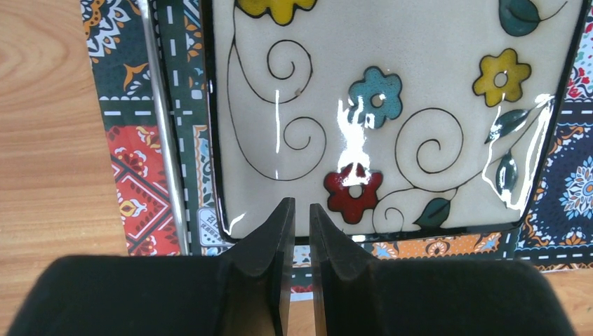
Taking depth into account, what's the distance between pixel (422, 233) and pixel (524, 113)? Use centimeters. Format: JSON
=> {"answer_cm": 9.9}
Taking depth into account, what's the distance between pixel (135, 253) and pixel (135, 29)? Use centimeters. Format: JSON
=> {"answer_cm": 13.6}
Taking depth into account, what's the distance between pixel (498, 252) and pixel (439, 150)? Use centimeters. Format: JSON
=> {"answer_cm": 11.1}
For this photo, is pixel (135, 29) or pixel (135, 253) closer to the camera? Format: JSON
=> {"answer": "pixel (135, 29)"}
What distance is pixel (439, 150) from the camera at? Use centimeters. Format: JSON
=> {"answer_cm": 19.3}
